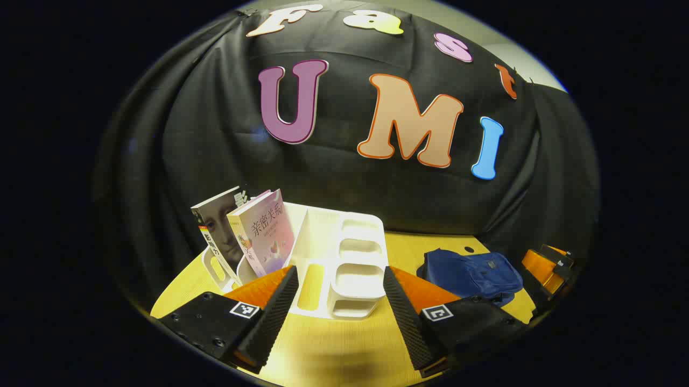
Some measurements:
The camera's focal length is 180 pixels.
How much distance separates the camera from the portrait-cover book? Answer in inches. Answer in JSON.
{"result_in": 10}
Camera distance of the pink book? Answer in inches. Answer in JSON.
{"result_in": 12}
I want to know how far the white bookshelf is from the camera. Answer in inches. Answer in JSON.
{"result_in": 11}
